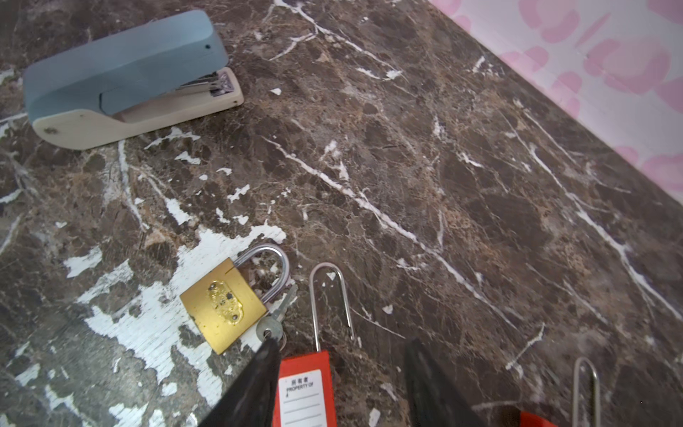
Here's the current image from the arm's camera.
Along the image's vertical axis, the small silver key is displaced from the blue stapler in this direction: down.
The blue stapler, as compared with the small silver key, is found further to the left in the image.
